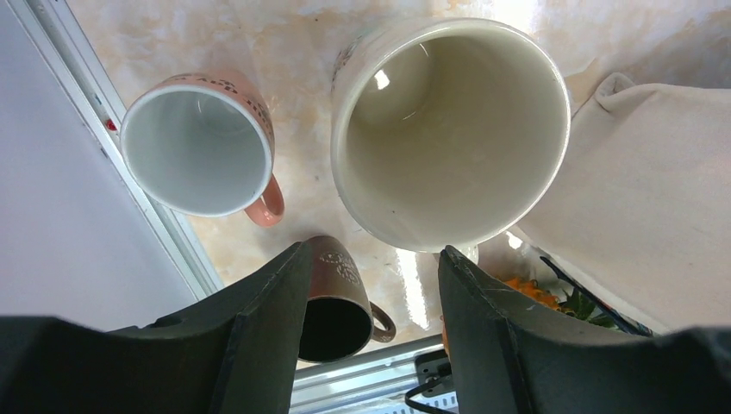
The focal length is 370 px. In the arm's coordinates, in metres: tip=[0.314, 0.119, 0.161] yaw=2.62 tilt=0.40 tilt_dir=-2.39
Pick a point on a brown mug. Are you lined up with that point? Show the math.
Brown mug: pixel (339, 328)
Going straight down, the gripper lands at: (368, 240)
Gap right in the image ≈ -0.014 m
Gap up in the image ≈ -0.129 m
Image right, in the arm's axes = (cos(yaw), sin(yaw)) = (cos(2.62), sin(2.62)) = (-0.867, 0.498)
Image up, in the arm's axes = (-sin(yaw), cos(yaw)) = (-0.498, -0.867)
Move = gap right × image right + gap up × image up = -0.014 × (-0.867, 0.498) + (-0.129) × (-0.498, -0.867) = (0.076, 0.105) m
Goal = tip + move = (0.314, 0.119) + (0.076, 0.105) = (0.390, 0.224) m
Distance to move = √(0.076² + 0.105²) = 0.130 m
Lined up (within 0.02 m)? 0.130 ≥ 0.02, so no
